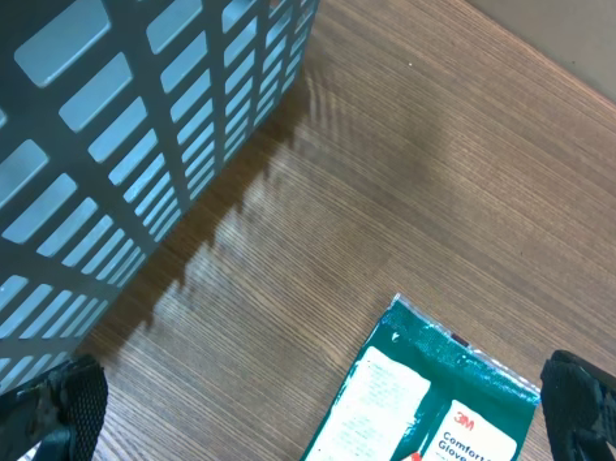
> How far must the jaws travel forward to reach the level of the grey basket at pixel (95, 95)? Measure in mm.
64 millimeters.
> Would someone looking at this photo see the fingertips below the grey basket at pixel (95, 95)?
Yes.
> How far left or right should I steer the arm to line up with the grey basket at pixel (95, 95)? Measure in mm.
Left: 71 millimeters.
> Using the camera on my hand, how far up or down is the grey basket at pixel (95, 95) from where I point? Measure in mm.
Up: 52 millimeters.
